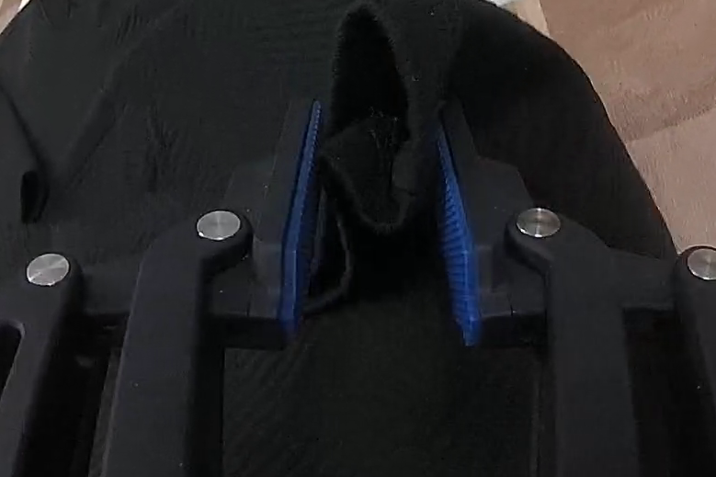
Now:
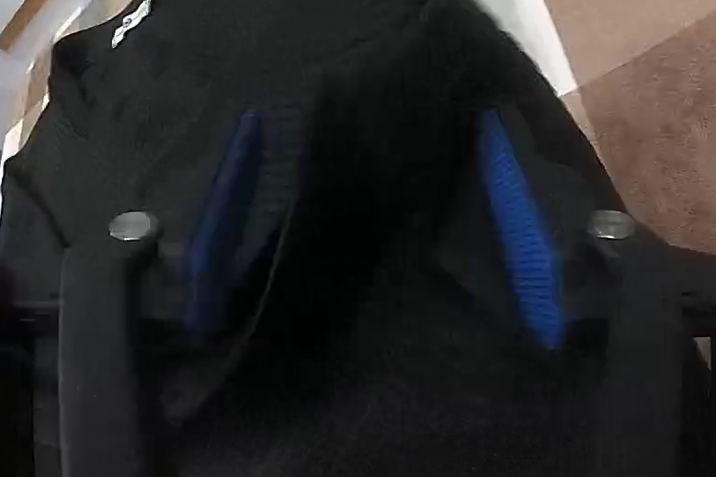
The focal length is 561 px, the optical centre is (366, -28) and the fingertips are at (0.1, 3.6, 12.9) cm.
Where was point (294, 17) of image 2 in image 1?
out of view
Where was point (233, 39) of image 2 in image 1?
out of view
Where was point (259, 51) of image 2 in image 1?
out of view
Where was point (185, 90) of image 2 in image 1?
out of view
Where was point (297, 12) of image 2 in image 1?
out of view
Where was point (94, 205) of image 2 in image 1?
[64, 95]
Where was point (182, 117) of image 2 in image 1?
[167, 11]
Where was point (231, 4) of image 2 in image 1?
out of view
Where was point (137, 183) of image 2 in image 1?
[113, 72]
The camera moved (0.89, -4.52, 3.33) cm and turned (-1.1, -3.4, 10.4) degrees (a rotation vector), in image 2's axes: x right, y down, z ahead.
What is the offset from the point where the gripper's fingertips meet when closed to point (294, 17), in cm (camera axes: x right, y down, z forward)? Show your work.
Same point in image 1: out of view, so can't triangulate
Depth ~ 25.8 cm
Right of the camera = (x - centre x) * depth / focal length = (294 - 366) * 25.8 / 561 = -3.3 cm
Down from the camera = (y - centre y) * depth / focal length = (17 - (-28)) * 25.8 / 561 = 2.1 cm
From the fingertips = (right, down, depth) - fingertips = (-3.3, 2.1, 25.8) - (0.1, 3.6, 12.9) = (-3.4, -1.5, 12.9) cm
If I closed now, would that point be between the fingertips? no
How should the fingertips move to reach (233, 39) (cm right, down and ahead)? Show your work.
Same point in image 1: out of view, so can't triangulate
Depth ~ 28.2 cm
Right of the camera ~ -6.9 cm
Down from the camera ~ 3.4 cm
From the fingertips = (right, down, depth) - fingertips = (-6.9, 3.4, 28.2) - (0.1, 3.6, 12.9) = (-7.0, -0.2, 15.3) cm
If I closed now, would that point be between the fingertips? no
